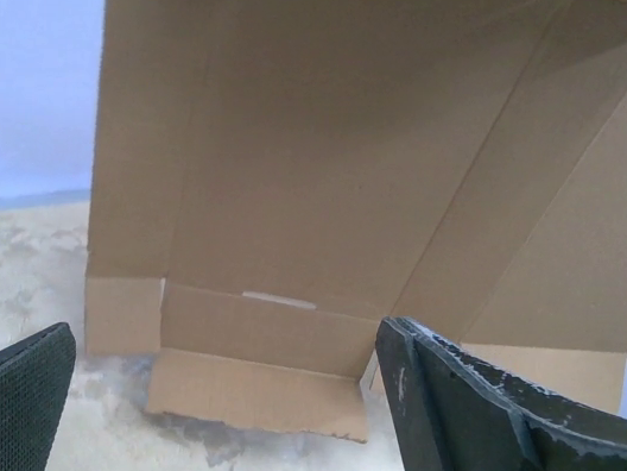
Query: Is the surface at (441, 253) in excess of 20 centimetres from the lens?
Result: yes
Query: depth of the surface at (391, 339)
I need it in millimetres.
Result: 152 millimetres
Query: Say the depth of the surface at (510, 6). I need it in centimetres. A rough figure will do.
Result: 26 centimetres
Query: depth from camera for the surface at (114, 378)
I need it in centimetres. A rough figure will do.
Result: 40 centimetres
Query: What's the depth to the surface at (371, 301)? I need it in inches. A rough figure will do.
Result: 16 inches
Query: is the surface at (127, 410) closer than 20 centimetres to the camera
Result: no
